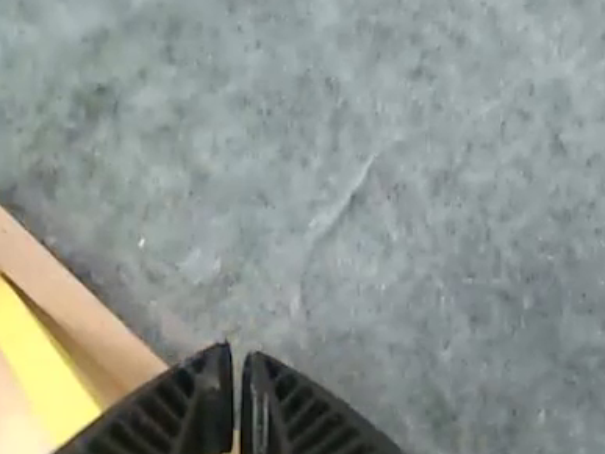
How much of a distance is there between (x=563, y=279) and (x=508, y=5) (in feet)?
0.256

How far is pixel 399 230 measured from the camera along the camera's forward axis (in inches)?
7.34

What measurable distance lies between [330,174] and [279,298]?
3.5 centimetres

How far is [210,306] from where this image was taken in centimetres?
17.1

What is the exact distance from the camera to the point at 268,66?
0.605 feet

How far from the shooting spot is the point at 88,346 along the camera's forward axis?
154mm

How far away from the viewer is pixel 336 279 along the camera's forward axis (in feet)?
0.591

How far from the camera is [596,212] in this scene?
0.202m

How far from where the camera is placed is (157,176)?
0.172 metres

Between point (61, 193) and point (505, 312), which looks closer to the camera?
point (61, 193)

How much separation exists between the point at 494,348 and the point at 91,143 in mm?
115

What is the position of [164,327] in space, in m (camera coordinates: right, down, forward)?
(-0.033, 0.024, 0.167)

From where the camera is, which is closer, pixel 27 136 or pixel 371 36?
pixel 27 136

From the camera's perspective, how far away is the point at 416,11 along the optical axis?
0.198m

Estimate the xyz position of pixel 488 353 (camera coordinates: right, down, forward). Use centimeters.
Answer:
(4.8, 3.3, 18.8)

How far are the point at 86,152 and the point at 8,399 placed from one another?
5.9 cm

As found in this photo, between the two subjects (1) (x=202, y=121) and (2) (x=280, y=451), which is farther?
(1) (x=202, y=121)

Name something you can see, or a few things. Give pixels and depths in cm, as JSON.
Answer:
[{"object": "tray", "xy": [38, 252], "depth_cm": 15.4}]
